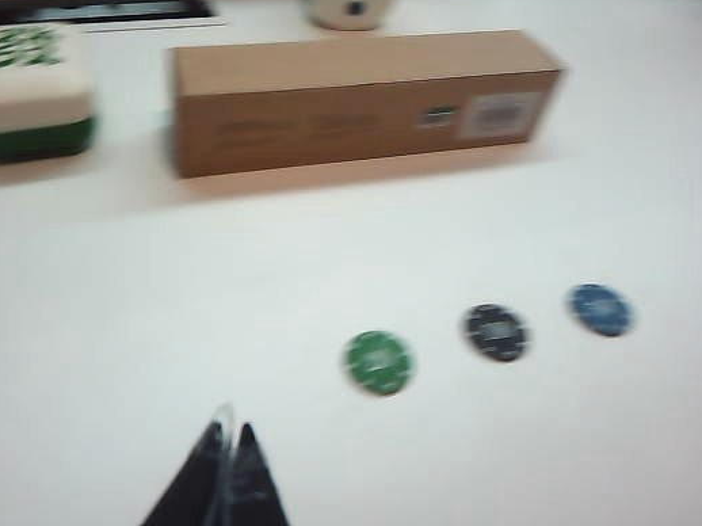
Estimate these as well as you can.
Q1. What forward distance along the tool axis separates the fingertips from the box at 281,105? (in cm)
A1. Around 33.4 cm.

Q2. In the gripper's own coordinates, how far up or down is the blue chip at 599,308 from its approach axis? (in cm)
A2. Down by 16.5 cm.

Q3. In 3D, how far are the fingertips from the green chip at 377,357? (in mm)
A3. Around 261 mm.

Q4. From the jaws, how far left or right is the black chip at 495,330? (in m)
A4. Right by 0.130 m.

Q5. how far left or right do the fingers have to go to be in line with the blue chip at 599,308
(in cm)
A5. Right by 20.1 cm.

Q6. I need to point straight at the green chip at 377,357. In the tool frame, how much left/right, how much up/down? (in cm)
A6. Right by 5.7 cm / down by 16.4 cm.

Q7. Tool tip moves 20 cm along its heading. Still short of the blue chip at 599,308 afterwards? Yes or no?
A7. Yes.

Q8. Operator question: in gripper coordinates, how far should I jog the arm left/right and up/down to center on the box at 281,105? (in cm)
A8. Right by 0.1 cm / down by 6.6 cm.

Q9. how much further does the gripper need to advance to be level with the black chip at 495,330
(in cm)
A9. Around 22.0 cm.

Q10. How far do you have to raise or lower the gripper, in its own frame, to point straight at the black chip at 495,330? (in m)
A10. Down by 0.164 m.

